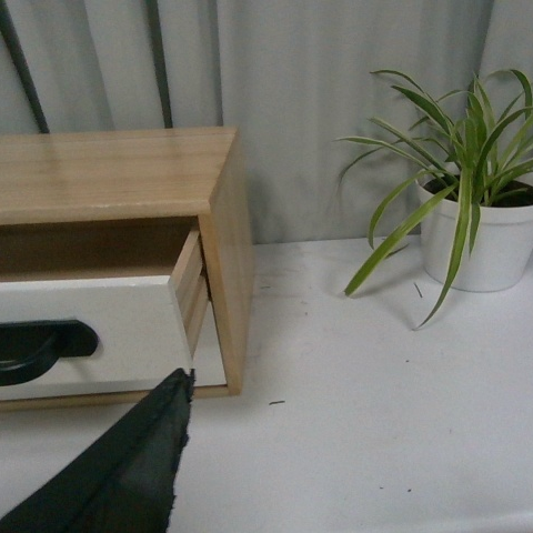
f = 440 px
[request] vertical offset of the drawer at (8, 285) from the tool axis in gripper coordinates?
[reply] down by 3.0 in
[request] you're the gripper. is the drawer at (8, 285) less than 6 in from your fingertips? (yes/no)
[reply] no
